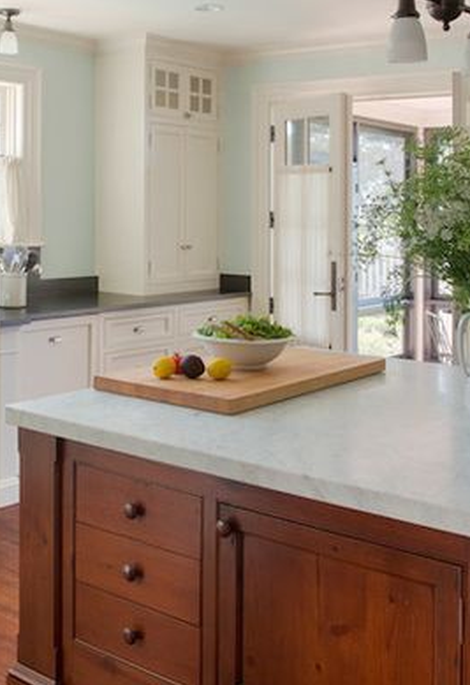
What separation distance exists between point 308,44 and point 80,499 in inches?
160

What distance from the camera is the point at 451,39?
197 inches

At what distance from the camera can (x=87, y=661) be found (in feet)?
7.34

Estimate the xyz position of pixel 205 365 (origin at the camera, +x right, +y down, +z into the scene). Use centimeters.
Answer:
(-9, 6, 253)

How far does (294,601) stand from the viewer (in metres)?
1.86

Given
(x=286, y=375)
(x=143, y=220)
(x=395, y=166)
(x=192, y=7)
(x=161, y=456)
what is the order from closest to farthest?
(x=161, y=456) < (x=286, y=375) < (x=192, y=7) < (x=143, y=220) < (x=395, y=166)

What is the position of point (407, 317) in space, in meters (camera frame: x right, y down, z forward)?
(1.43, -0.21, 7.52)

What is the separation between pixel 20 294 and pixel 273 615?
3.28 meters

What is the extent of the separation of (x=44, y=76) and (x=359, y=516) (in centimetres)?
421

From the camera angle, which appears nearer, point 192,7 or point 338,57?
point 192,7

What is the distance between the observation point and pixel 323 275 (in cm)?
557

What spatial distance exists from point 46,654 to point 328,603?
0.87 meters

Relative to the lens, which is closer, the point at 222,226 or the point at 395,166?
the point at 222,226

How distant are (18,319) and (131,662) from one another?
245 centimetres

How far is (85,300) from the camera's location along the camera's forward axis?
17.3ft

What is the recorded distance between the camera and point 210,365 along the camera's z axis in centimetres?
245

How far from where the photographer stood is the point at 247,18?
15.9 ft

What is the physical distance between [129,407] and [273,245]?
3644mm

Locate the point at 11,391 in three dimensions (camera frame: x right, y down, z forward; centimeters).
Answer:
(-109, 24, 432)

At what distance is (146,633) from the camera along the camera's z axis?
211cm

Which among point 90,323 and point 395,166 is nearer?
point 90,323

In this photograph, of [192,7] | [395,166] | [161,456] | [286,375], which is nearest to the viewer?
[161,456]

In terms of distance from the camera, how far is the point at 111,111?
547 cm
